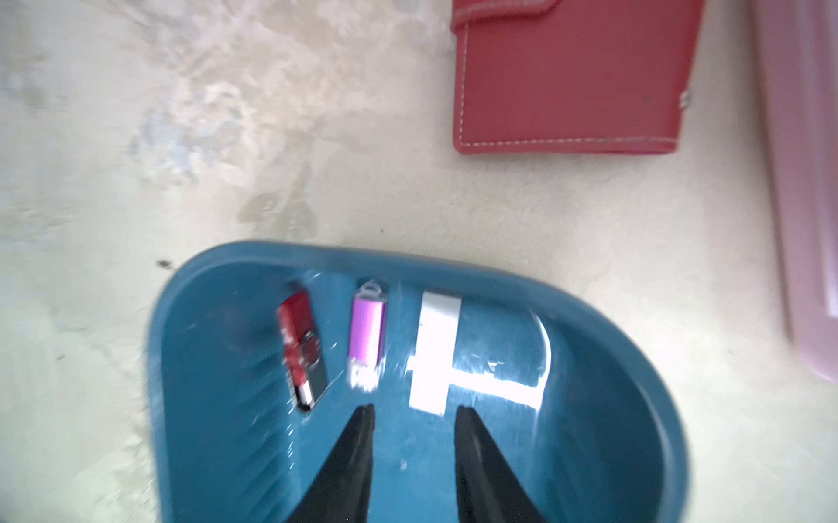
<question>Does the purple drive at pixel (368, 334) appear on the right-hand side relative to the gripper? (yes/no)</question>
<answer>no</answer>
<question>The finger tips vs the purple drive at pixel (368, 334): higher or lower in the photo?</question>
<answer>The finger tips are lower in the photo.</answer>
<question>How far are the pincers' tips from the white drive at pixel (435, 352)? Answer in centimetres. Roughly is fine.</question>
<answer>The fingertips are 5 centimetres from the white drive at pixel (435, 352).</answer>
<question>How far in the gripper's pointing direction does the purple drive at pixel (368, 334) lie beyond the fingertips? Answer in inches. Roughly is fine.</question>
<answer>Approximately 2 inches.</answer>
